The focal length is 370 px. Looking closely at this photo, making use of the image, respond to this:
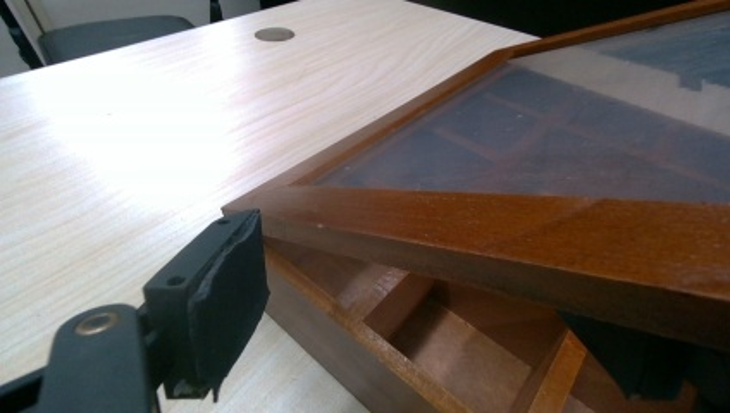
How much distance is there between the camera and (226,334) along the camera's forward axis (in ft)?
0.246

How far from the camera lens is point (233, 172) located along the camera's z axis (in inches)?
10.54

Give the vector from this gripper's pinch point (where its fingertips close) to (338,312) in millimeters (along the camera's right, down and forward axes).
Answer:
(-20, 31, 20)

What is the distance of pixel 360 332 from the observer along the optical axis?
128mm

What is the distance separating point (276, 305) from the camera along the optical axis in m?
0.170

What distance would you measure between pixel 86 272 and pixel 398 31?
44.2 cm

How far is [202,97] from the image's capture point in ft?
1.121

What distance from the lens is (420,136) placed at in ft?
0.690

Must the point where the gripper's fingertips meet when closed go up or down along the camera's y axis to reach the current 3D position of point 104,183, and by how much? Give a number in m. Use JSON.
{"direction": "up", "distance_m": 0.022}

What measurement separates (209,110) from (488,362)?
29.2 cm

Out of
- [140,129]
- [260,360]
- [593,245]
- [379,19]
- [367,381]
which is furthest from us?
[379,19]

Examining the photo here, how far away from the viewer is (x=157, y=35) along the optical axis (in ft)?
3.343

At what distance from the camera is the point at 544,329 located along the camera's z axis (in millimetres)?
160

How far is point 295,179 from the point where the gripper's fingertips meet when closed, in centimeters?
8.4

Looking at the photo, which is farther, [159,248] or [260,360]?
[159,248]

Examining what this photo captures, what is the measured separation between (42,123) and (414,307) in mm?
330

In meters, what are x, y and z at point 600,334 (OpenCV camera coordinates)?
(0.045, 0.025, 0.070)

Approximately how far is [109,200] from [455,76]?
0.255m

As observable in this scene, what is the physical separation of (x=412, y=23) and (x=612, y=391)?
0.500 meters

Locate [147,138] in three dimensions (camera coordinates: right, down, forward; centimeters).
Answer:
(-17.0, -5.3, 29.2)

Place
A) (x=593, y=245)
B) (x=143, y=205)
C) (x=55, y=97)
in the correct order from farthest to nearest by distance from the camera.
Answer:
(x=55, y=97) > (x=143, y=205) > (x=593, y=245)

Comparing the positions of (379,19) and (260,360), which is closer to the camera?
(260,360)

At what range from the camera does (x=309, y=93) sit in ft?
1.172

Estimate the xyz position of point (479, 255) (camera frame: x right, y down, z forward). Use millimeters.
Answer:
(22, 9, 70)

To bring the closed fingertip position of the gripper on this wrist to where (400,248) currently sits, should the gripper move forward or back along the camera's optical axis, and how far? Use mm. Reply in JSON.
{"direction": "back", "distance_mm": 27}

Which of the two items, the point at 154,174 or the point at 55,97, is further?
the point at 55,97

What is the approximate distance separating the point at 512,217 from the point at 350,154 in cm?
13.5
